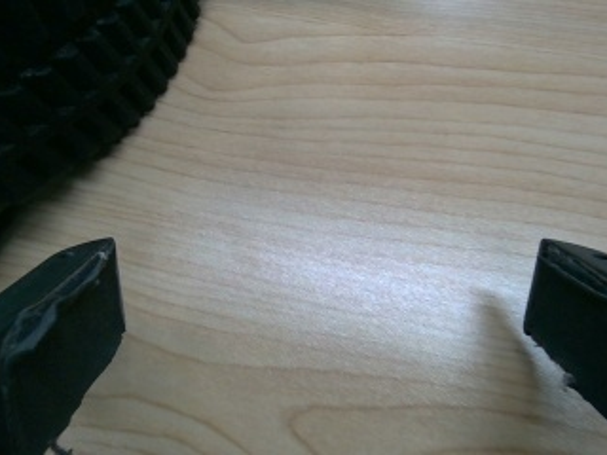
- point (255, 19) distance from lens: 0.158 m
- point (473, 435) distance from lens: 0.095 m
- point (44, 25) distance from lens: 0.099 m
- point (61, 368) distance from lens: 0.064 m
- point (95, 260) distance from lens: 0.076 m
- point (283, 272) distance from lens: 0.114 m
